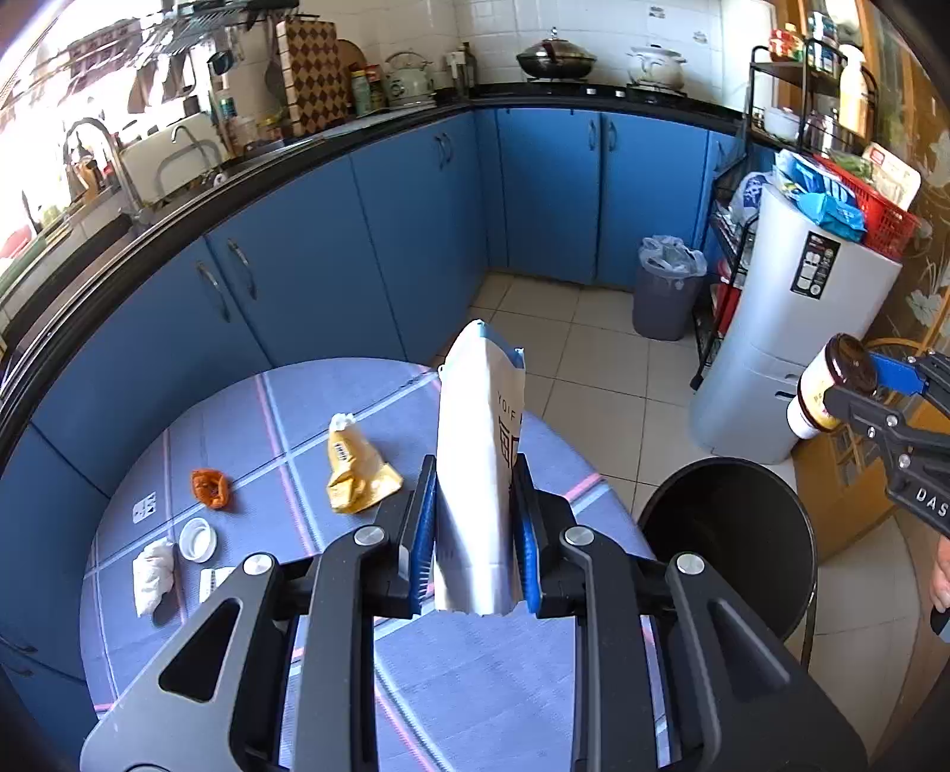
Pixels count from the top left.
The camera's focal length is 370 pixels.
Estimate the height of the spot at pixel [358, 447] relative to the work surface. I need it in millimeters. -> Approx. 22 millimeters
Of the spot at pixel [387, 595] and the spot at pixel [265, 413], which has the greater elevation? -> The spot at pixel [387, 595]
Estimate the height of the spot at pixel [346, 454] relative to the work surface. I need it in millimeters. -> Approx. 21 millimeters
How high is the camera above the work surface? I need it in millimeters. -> Approx. 241 millimeters
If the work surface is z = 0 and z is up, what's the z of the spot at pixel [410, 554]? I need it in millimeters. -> Approx. 165 millimeters
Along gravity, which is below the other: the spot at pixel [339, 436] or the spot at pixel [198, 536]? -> The spot at pixel [198, 536]
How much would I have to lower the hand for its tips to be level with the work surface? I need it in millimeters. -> Approx. 122 millimeters
